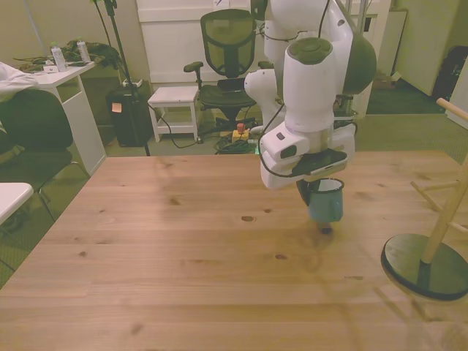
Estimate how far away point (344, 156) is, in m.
0.587
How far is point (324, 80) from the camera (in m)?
0.436
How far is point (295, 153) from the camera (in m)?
0.517
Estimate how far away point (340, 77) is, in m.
0.510
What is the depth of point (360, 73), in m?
0.501
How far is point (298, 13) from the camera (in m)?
0.624
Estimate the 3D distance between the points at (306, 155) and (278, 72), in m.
0.160
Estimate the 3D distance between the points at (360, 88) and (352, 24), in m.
0.139
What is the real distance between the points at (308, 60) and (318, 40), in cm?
5.1
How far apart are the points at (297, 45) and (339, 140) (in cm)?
20.3
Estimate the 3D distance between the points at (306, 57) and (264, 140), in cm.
16.7
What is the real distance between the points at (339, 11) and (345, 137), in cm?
25.7
